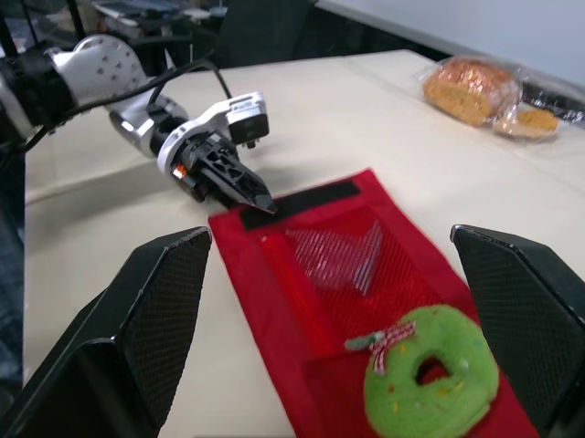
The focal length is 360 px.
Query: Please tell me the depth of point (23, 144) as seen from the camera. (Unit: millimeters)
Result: about 316 millimeters
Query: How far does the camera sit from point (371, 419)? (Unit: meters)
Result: about 0.185 meters
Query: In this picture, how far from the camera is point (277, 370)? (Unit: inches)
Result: about 9.4 inches
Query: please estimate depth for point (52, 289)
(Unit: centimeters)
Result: about 27.7 centimeters
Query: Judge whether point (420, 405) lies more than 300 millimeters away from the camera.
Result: no
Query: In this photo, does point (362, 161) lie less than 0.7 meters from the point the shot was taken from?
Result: yes
